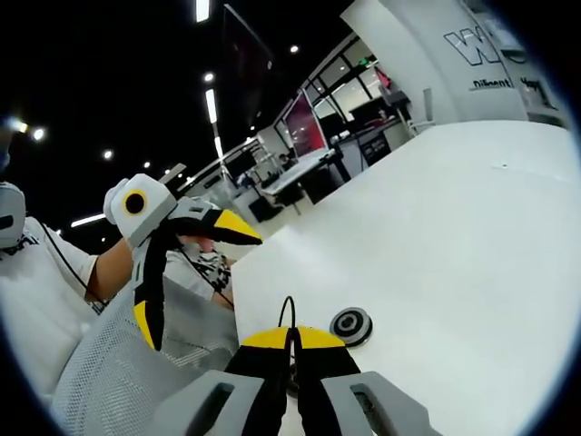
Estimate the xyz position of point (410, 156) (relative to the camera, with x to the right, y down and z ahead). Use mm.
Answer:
(377, -238, 498)

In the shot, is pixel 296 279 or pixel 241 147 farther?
pixel 241 147

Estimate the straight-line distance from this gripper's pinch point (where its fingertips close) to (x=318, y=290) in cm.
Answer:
14.6

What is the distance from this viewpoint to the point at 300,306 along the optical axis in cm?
25.7

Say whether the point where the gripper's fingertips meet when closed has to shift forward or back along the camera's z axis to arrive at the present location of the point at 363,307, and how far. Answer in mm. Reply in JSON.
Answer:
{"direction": "forward", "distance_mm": 73}

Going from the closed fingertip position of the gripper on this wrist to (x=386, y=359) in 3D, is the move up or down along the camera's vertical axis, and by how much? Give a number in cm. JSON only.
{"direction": "down", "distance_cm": 5.5}

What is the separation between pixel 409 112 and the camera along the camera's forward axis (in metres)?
1.614

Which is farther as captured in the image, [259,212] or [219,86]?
[259,212]

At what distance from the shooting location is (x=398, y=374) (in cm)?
11.2

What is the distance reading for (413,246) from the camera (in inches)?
8.89

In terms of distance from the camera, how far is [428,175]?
346 mm

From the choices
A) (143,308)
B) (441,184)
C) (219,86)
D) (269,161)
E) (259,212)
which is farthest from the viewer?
(269,161)

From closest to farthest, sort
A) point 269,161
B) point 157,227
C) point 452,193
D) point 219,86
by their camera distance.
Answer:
point 157,227
point 452,193
point 219,86
point 269,161

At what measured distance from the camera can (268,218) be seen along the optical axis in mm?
3429

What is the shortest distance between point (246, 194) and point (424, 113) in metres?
3.101

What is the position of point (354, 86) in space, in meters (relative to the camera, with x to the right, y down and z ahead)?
(1.088, -2.548, 2.564)

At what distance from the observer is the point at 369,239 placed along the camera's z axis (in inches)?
11.68

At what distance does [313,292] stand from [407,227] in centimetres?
17.6

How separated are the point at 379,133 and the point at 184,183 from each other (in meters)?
4.500

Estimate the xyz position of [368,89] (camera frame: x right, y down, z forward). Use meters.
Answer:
(1.254, -2.360, 2.383)

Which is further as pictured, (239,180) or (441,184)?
(239,180)

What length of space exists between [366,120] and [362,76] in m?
1.051

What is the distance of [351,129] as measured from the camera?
2.233 metres

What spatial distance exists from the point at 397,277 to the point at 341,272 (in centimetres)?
8.7

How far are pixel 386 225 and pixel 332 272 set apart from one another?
4.87 inches

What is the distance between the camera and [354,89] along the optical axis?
260.7 centimetres

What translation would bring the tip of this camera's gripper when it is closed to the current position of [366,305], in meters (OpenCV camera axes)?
(0.080, 0.024, 0.073)
